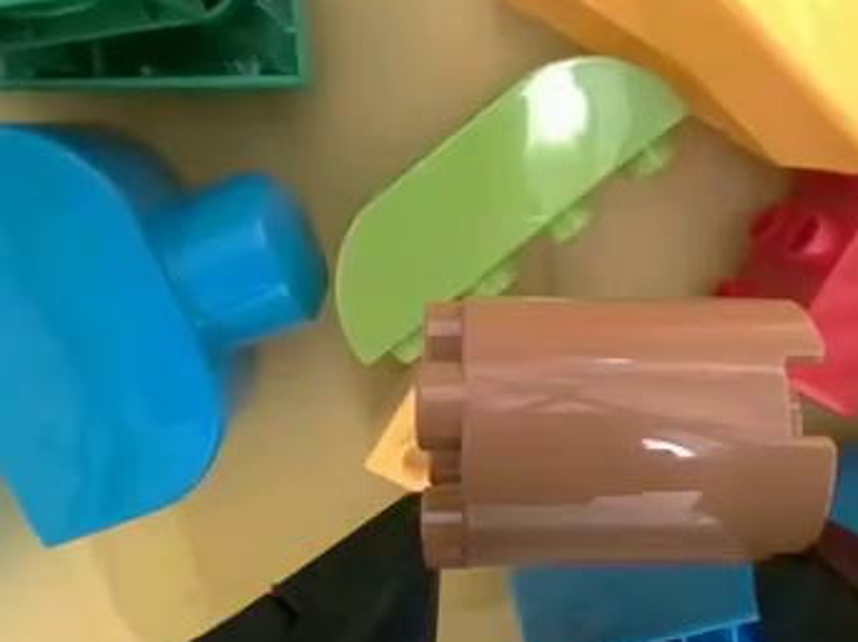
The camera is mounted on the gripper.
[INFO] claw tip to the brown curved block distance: 1 in
